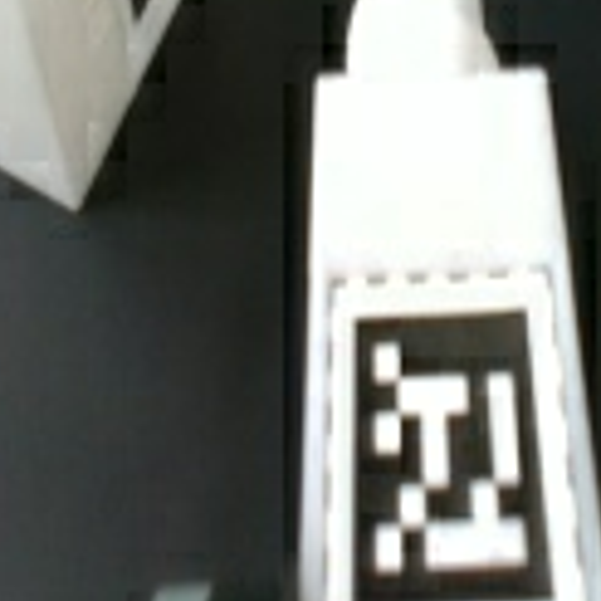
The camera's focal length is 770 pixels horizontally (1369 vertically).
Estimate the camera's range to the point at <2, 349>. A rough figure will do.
I'd say 0.13 m.
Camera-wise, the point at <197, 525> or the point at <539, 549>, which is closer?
The point at <539, 549> is the nearer one.
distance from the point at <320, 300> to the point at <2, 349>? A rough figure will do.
Best guess: 0.07 m.
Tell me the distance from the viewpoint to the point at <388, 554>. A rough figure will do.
0.07 m, roughly.
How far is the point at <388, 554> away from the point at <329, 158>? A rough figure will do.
Somewhere around 0.03 m.
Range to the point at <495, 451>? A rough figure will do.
Around 0.07 m.
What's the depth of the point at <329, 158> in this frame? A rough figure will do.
0.09 m.
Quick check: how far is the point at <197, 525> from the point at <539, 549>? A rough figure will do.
About 0.06 m apart.
